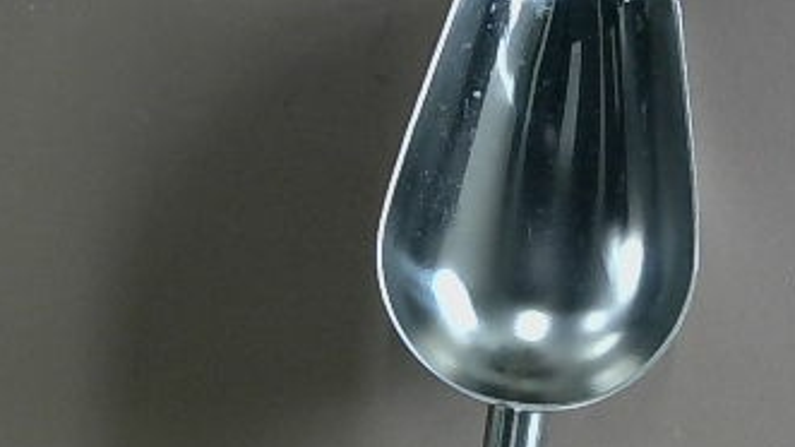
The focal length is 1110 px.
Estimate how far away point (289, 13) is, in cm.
38.1
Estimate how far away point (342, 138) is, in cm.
38.2
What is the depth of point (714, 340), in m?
0.384
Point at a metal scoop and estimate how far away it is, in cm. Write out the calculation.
Location: (539, 215)
Edges: (404, 341), (668, 341)
Apparent size = 668 - 404 = 264 px
True size ≈ 8.1 cm
Depth = focal length * true size / apparent size = 1110 * 8.1 / 264 = 34.1 cm
